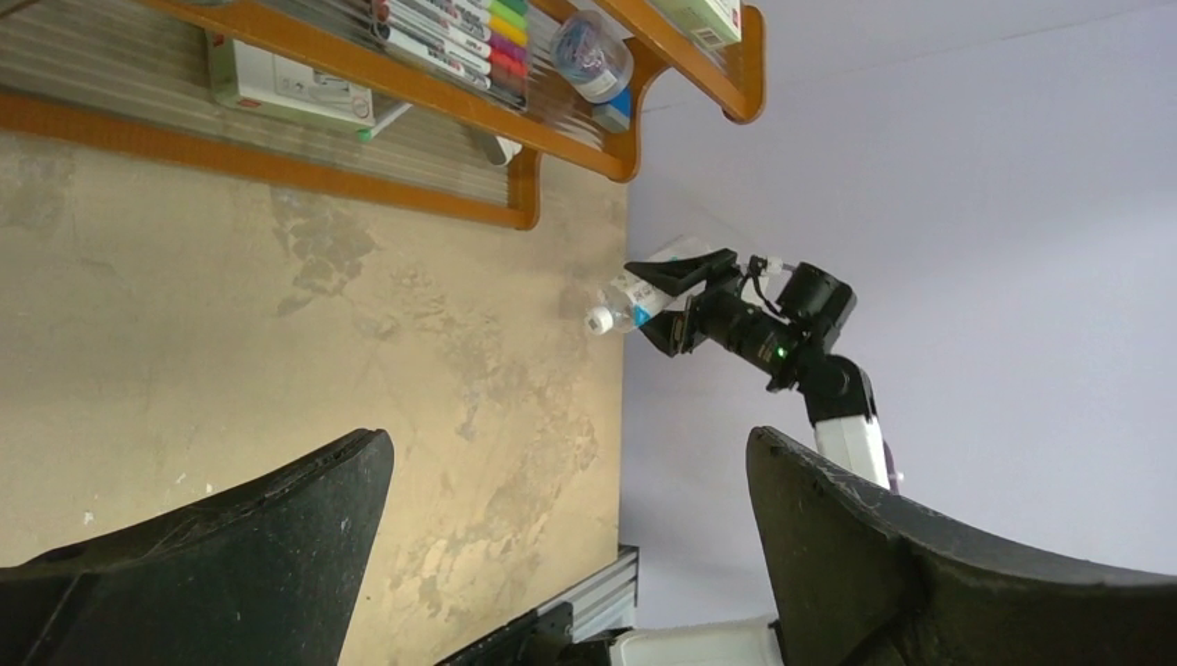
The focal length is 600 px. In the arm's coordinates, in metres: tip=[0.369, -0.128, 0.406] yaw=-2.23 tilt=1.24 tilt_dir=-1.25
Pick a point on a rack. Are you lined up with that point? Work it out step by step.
Rack: at (46, 111)
Spot straight below the gripper: (16, 396)
Offset right in the picture ≈ -0.002 m
Offset up in the picture ≈ 0.166 m
Picture right, in the arm's axes = (cos(yaw), sin(yaw)) = (cos(-2.23), sin(-2.23)) = (-0.612, -0.790)
Picture up, in the arm's axes = (-sin(yaw), cos(yaw)) = (0.790, -0.612)
Move = offset right · picture right + offset up · picture up = -0.002 · (-0.612, -0.790) + 0.166 · (0.790, -0.612) = (0.132, -0.100) m
Goal = tip + move = (0.369, -0.128) + (0.132, -0.100) = (0.501, -0.228) m
Length of the move = √(0.132² + (-0.100)²) = 0.166 m
Lined up (within 0.02 m)? 0.166 ≥ 0.02, so no
